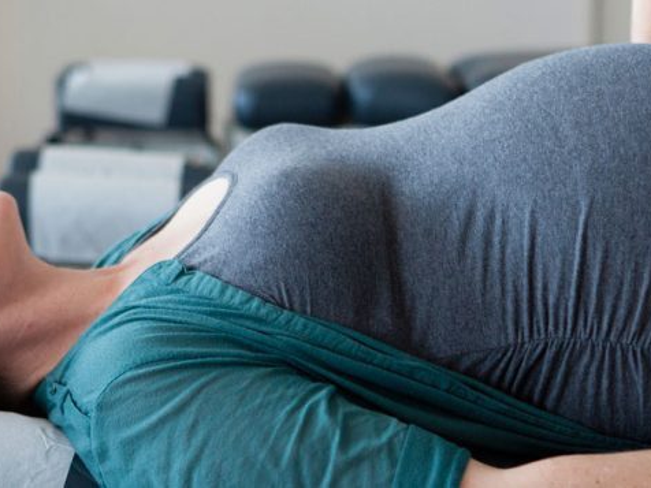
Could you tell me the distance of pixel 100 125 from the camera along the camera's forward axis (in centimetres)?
287

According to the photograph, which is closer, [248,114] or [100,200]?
[100,200]

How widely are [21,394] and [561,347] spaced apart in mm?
552

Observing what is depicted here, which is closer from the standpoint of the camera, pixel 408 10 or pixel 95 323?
pixel 95 323

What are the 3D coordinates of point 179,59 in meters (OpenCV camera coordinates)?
(-0.43, -0.54, 3.85)

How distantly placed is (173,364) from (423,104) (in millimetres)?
1847

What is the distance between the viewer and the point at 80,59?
381cm

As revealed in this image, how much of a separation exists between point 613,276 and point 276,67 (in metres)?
1.98

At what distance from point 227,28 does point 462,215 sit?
110 inches

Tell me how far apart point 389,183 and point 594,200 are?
19 cm

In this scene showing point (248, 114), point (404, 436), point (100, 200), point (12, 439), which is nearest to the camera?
point (404, 436)

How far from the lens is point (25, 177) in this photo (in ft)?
7.42

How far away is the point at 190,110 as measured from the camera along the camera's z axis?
2841 mm

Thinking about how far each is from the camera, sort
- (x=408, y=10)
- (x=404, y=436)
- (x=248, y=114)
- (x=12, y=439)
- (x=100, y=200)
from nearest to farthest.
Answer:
(x=404, y=436) → (x=12, y=439) → (x=100, y=200) → (x=248, y=114) → (x=408, y=10)

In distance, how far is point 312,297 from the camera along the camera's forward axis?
112cm

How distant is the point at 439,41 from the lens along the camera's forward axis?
3866 millimetres

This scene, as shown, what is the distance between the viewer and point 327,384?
1.09m

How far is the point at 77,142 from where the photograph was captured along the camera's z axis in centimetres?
284

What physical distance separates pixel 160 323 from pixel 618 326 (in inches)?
15.5

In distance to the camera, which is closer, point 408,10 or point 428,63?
point 428,63

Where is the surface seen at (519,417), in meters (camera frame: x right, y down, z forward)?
(0.17, 0.15, 1.14)

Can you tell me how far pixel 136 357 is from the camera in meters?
1.07

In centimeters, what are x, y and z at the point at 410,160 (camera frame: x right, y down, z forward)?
(8, -8, 119)
